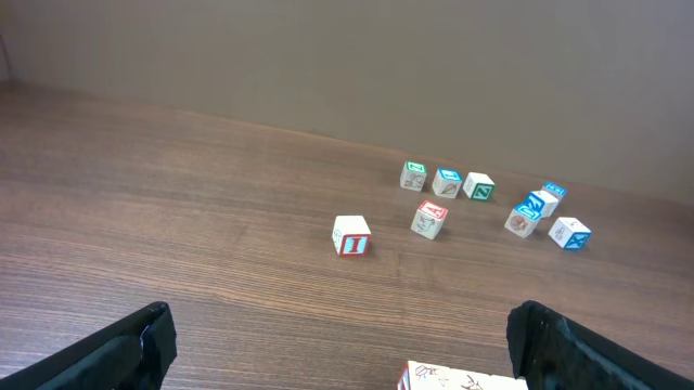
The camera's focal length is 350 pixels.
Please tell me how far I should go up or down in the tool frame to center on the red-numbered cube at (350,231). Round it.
In the gripper's own frame, the vertical correction needed to align with the red-numbered cube at (350,231) is 4 in down.
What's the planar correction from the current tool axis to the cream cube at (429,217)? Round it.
To center the cream cube at (429,217) on the tool axis, the gripper moves 4 in right and 5 in down.
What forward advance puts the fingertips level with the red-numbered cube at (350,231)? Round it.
Ignoring sideways offset, the red-numbered cube at (350,231) is ahead of the fingertips along the gripper's pointing direction by 9 in.
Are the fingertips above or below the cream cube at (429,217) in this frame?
The fingertips appear below the cream cube at (429,217) in the frame.
